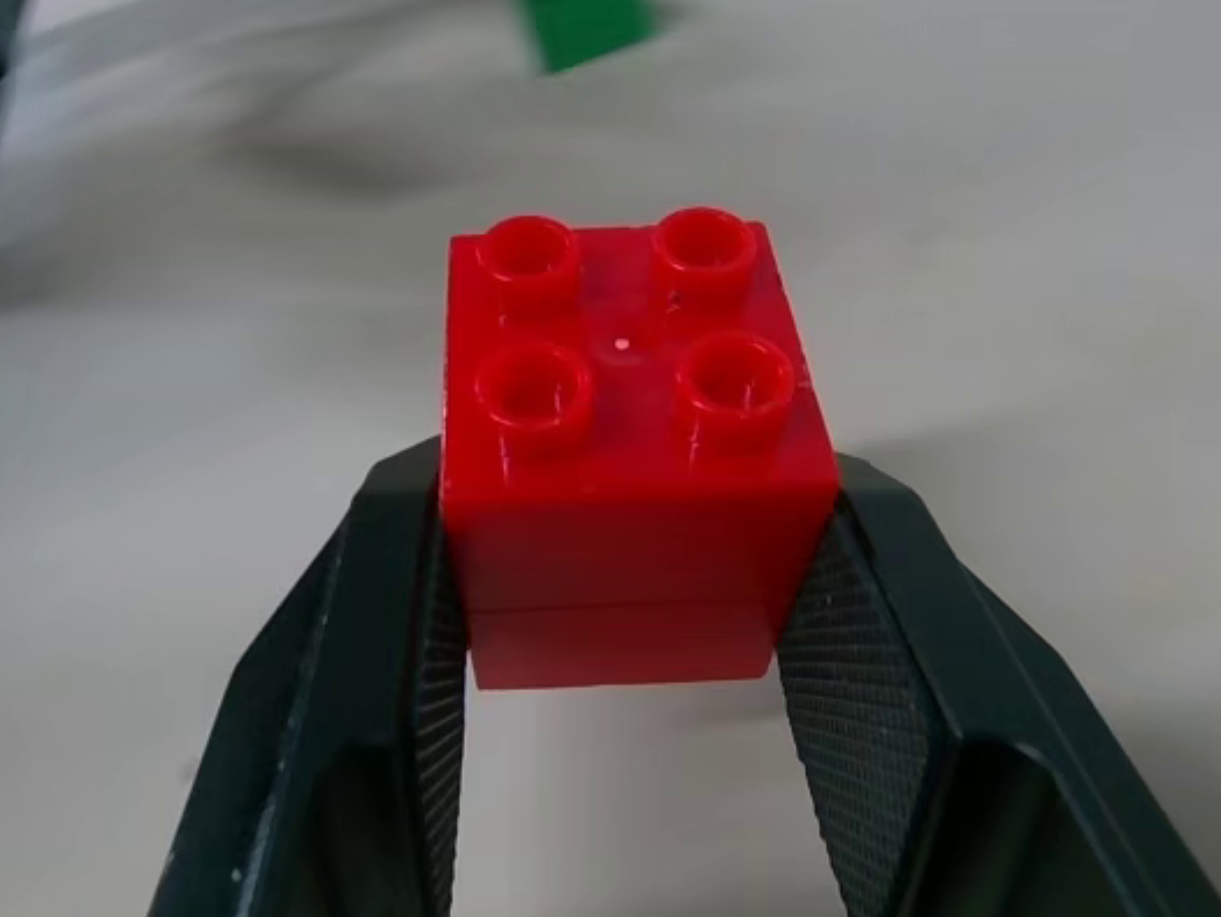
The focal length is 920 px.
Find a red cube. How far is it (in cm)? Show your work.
Location: (637, 481)
Edges: (445, 455), (828, 439)
Apparent span = sqrt((828 - 445)^2 + (455 - 439)^2) = 383 px
True span: about 3.0 cm
Distance from the camera = focal length * true span / apparent span = 920 * 3.0 / 383 = 7.2 cm
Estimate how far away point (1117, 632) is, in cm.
10.1
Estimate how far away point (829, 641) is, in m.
0.074
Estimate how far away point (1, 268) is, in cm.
23.9
